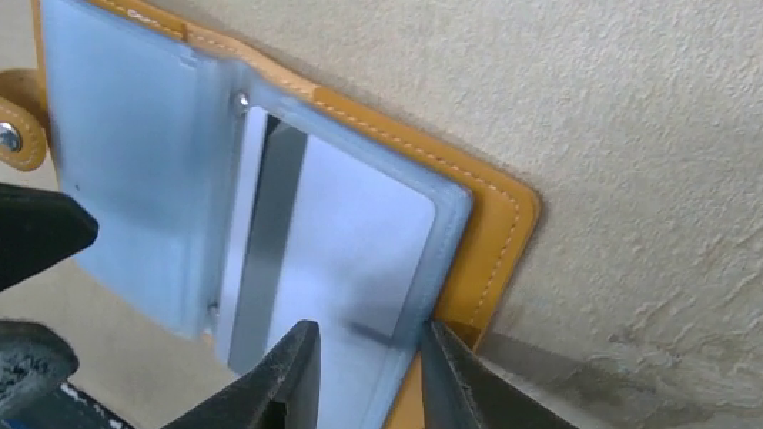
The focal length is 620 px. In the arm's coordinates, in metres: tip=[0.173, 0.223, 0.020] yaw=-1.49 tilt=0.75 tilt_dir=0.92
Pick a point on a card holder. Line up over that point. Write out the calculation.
Card holder: at (287, 210)
Going straight down, the gripper lands at: (378, 327)
Gap right in the picture ≈ -0.027 m
Gap up in the picture ≈ 0.025 m
Picture right, in the arm's axes = (cos(yaw), sin(yaw)) = (cos(-1.49), sin(-1.49)) = (0.081, -0.997)
Picture up, in the arm's axes = (-sin(yaw), cos(yaw)) = (0.997, 0.081)
Move = gap right * picture right + gap up * picture up = -0.027 * (0.081, -0.997) + 0.025 * (0.997, 0.081) = (0.023, 0.029) m
New position = tip + move = (0.173, 0.223) + (0.023, 0.029) = (0.196, 0.252) m
Length of the move = sqrt(0.023^2 + 0.029^2) = 0.037 m
Lined up before the move (within 0.02 m)? 0.037 >= 0.02, so no
